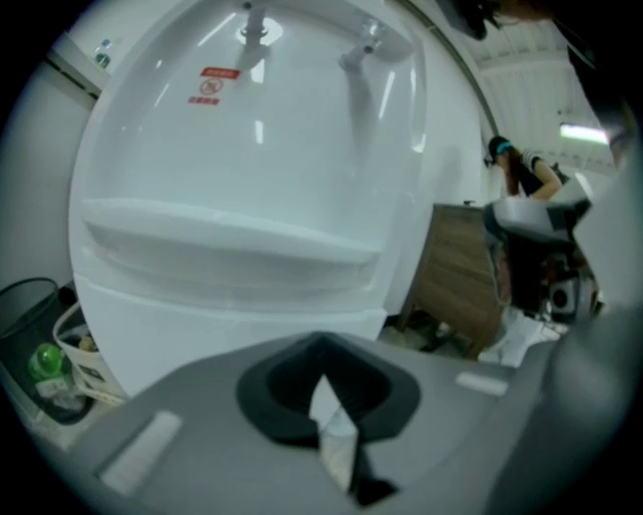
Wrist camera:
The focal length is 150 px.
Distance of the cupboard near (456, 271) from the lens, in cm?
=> 57.8
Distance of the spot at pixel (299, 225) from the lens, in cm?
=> 12.2
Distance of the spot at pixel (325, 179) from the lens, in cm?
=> 12.1
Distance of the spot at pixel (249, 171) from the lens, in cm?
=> 9.8
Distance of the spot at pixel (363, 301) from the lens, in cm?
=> 13.3
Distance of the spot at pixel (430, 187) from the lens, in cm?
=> 65.2
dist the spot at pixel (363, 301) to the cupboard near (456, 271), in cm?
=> 74.3
